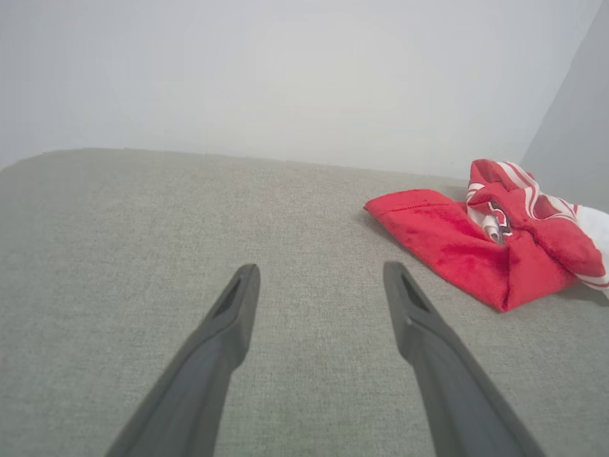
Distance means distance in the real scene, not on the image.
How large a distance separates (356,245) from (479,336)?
0.408 ft

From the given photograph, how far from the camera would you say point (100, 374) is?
0.634 feet

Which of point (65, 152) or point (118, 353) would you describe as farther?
point (65, 152)

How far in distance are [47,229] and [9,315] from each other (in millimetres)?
101

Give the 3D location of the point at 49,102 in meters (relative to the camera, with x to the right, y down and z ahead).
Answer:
(-0.437, -0.215, 0.537)

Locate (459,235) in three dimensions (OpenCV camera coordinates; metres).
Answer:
(0.139, 0.006, 0.272)

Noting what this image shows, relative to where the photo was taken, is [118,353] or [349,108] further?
[349,108]

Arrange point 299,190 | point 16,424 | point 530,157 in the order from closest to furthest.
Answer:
point 16,424
point 299,190
point 530,157

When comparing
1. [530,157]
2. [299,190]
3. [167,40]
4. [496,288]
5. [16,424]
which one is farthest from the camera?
[530,157]

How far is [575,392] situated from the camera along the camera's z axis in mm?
201

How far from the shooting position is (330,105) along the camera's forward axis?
1.923ft

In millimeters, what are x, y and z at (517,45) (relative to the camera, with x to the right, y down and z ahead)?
(401, -345, 542)

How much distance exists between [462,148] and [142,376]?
697 millimetres

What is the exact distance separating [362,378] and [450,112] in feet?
1.932

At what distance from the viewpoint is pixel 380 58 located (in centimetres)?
54.2

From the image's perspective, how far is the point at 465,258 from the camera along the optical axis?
269mm

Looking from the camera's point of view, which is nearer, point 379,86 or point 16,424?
point 16,424

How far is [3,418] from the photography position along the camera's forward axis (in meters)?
0.172

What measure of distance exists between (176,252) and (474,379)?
0.256 m

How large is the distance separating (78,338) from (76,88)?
0.503 meters

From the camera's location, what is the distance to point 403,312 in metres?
0.082

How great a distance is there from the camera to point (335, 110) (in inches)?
23.27

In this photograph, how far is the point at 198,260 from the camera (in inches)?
10.52
